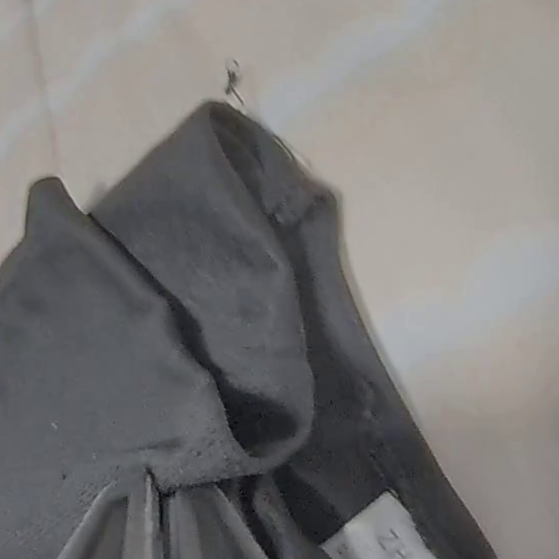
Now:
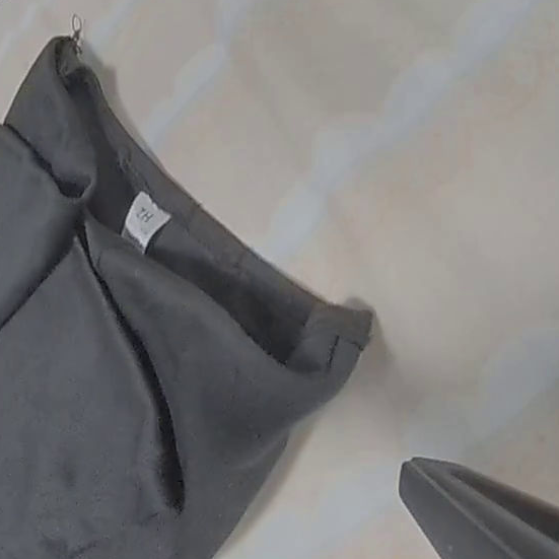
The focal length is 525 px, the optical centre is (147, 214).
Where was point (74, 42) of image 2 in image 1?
[246, 117]
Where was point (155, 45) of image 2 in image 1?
[424, 175]
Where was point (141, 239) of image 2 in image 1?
out of view
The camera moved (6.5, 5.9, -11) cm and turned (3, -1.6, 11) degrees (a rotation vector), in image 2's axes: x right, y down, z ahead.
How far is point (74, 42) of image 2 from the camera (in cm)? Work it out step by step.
Same point in image 1: (246, 117)
Lens distortion: too large to triangulate
Estimated depth ~ 26.4 cm
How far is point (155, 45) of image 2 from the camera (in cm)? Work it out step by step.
Same point in image 1: (424, 175)
Lens distortion: too large to triangulate
Estimated depth ~ 22.9 cm
